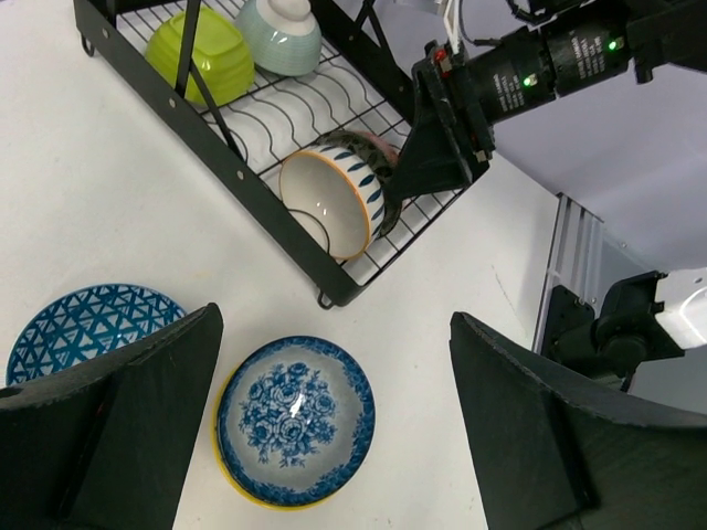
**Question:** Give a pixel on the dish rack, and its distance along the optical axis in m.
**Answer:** (222,155), 0.397 metres

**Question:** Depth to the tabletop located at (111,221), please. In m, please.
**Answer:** 0.388

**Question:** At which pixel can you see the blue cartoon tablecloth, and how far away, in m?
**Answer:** Not in this picture.

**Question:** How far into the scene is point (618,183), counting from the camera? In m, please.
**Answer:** 0.655

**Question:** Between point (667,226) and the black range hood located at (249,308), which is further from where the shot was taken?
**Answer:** No black range hood in this image.

